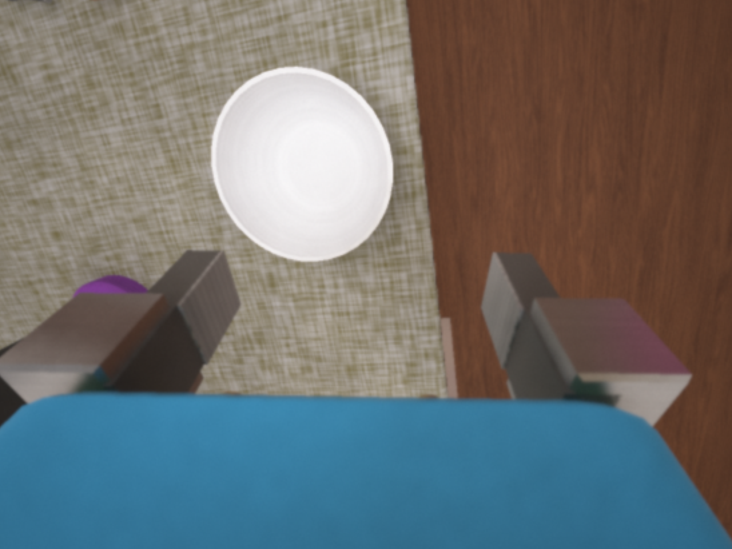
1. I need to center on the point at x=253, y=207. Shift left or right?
left
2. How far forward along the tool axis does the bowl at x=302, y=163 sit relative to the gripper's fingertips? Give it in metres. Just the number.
0.166
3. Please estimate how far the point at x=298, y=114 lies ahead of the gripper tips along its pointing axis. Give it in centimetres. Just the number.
16.9
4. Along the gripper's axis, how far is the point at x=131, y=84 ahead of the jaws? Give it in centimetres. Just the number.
20.2
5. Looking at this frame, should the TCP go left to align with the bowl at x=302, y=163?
Yep
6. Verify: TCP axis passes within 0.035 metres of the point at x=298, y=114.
Nope
